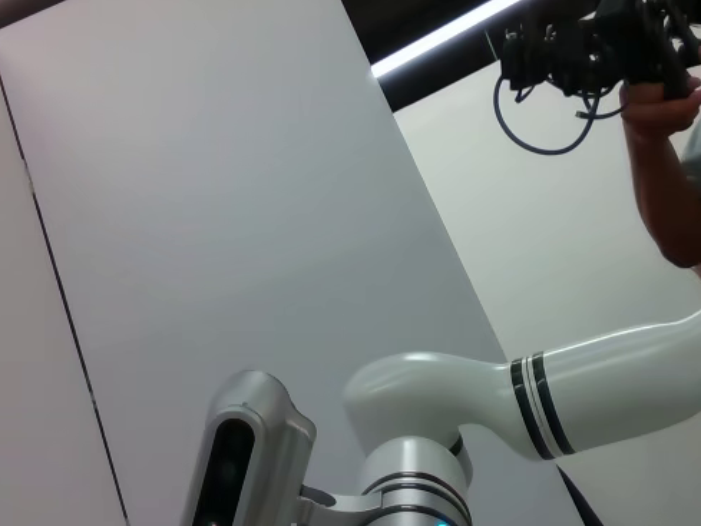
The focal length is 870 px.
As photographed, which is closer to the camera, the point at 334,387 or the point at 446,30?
the point at 334,387

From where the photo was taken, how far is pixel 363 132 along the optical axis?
0.962 meters

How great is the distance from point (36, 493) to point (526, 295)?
2193mm

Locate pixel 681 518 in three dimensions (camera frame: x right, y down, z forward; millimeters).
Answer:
(828, 640, 2175)

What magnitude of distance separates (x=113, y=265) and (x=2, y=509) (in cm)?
32.7

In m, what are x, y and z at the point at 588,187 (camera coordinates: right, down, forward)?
(0.782, -0.250, 2.888)

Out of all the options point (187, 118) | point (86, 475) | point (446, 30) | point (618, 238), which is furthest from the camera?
point (446, 30)

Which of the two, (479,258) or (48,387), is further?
(479,258)

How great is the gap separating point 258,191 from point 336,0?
9.82 inches

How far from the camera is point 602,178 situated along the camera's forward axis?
2.889 metres

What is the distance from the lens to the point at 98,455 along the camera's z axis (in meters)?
0.873

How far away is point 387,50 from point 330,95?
344.7cm

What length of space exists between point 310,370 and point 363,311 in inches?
3.17

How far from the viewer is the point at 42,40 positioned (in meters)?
1.093

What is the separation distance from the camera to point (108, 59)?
106.4 cm

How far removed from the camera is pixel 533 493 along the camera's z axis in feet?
2.608

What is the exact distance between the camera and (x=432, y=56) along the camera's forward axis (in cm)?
429.8

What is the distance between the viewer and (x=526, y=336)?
2.727 m

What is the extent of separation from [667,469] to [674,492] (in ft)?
0.191

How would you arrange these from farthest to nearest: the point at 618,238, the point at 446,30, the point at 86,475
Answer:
1. the point at 446,30
2. the point at 618,238
3. the point at 86,475

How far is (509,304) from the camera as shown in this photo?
9.140 ft

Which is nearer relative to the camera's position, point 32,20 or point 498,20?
point 32,20

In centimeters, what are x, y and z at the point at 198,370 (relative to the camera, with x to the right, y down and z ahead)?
(-15.7, 11.2, 90.3)
